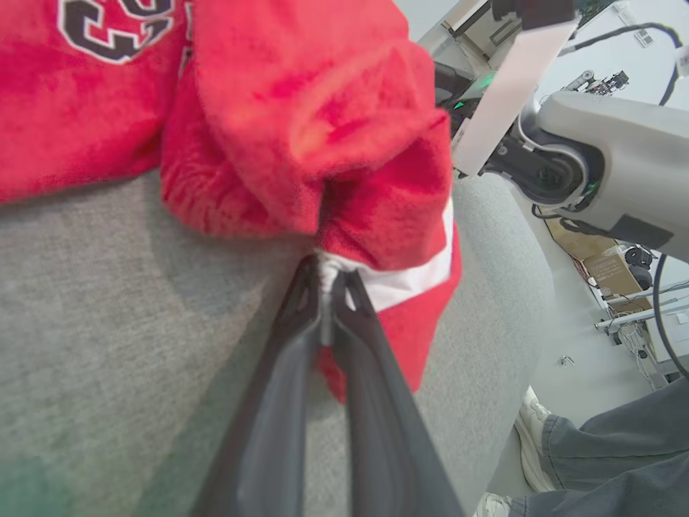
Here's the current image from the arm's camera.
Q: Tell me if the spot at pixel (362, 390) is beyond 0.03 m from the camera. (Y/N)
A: Y
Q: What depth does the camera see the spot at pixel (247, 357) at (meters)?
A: 0.091 m
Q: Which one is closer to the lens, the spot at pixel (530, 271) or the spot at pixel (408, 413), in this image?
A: the spot at pixel (408, 413)
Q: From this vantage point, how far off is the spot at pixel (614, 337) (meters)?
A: 2.281 m
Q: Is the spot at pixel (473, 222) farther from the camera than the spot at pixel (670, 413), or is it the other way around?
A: the spot at pixel (670, 413)
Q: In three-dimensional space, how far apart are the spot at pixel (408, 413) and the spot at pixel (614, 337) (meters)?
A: 2.814 m
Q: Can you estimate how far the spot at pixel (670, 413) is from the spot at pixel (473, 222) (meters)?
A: 0.667 m
